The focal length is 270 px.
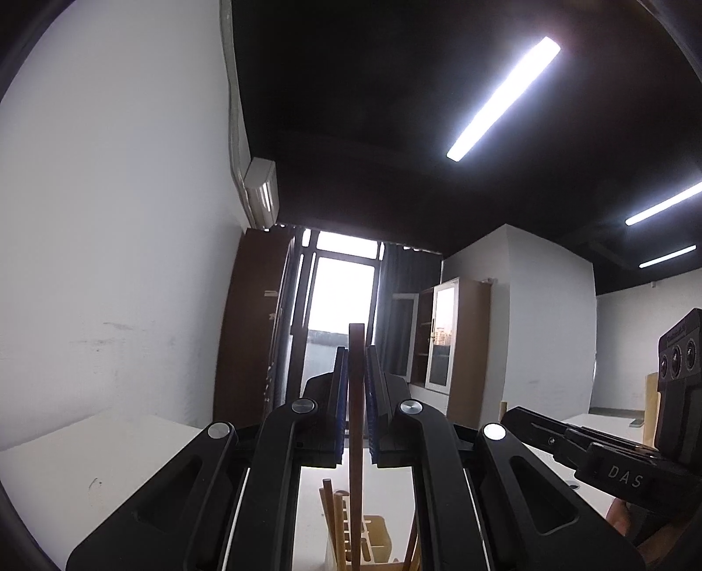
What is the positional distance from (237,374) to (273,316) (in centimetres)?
56.9

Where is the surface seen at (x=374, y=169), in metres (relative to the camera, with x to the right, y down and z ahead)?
(0.174, -1.139, 2.385)

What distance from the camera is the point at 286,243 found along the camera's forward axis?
2.18 metres

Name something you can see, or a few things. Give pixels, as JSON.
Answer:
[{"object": "cream slotted utensil holder", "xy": [373, 540]}, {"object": "dark brown chopstick", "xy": [356, 439]}]

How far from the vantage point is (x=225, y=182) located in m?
1.49

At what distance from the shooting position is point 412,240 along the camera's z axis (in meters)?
3.31

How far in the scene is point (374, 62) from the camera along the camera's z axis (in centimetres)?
124.3

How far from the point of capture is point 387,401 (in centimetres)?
9.1

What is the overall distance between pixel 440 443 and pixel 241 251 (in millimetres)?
2295

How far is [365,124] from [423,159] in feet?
2.03

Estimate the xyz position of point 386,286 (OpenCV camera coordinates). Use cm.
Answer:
(37.4, -4.0, 324.4)

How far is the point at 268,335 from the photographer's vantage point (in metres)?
2.03

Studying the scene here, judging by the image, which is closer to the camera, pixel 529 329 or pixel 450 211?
pixel 529 329

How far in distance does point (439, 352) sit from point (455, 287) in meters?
0.63

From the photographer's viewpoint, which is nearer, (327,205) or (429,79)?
(429,79)

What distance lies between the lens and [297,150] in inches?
84.23

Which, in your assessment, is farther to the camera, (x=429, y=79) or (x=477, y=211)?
(x=477, y=211)

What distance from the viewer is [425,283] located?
3.32m
